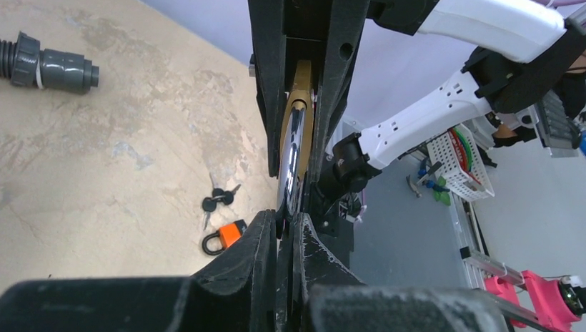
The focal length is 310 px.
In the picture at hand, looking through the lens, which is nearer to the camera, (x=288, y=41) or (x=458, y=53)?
(x=288, y=41)

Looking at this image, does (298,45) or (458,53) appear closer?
(298,45)

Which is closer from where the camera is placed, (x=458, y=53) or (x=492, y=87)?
(x=492, y=87)

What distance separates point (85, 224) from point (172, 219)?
4.11 inches

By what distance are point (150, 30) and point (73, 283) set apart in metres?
0.69

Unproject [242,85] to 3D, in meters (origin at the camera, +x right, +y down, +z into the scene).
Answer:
(-0.110, -0.177, 0.683)

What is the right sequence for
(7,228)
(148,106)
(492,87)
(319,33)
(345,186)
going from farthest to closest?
(345,186) > (148,106) > (492,87) > (7,228) > (319,33)

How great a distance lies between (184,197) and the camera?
472 millimetres

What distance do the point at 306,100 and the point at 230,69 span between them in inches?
22.24

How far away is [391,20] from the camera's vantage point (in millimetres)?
270

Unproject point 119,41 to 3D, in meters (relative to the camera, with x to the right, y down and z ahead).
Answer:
(-0.309, -0.221, 0.554)

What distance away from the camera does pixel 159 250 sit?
41.4 centimetres

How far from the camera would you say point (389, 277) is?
2.029ft

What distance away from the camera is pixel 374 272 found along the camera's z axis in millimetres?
604

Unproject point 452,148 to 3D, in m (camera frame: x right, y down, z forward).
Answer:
(0.487, -0.053, 0.922)

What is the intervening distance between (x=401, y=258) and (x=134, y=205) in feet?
1.76

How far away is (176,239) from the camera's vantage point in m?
0.43

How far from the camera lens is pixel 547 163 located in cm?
234.2

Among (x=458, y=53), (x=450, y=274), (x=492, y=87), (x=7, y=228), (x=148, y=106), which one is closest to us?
(x=7, y=228)

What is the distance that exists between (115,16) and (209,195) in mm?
391

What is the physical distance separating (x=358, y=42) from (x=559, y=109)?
0.84m

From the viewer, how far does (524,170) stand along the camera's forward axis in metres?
2.46

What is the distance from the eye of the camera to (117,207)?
0.41 meters
